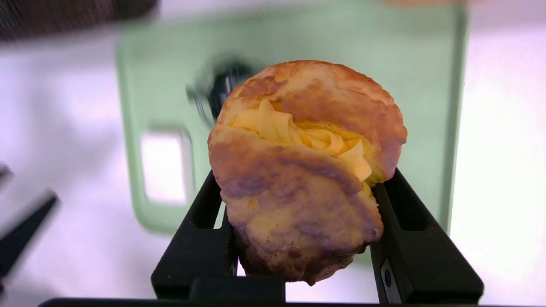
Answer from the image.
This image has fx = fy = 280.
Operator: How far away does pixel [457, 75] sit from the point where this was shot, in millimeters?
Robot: 247 millimeters
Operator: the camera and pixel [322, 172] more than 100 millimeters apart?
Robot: no
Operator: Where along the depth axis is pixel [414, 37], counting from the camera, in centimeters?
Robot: 25.3 centimeters
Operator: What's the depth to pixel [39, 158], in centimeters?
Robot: 44.8 centimeters
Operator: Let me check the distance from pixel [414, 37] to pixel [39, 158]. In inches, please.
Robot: 22.1 inches
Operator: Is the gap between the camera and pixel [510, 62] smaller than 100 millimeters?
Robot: no
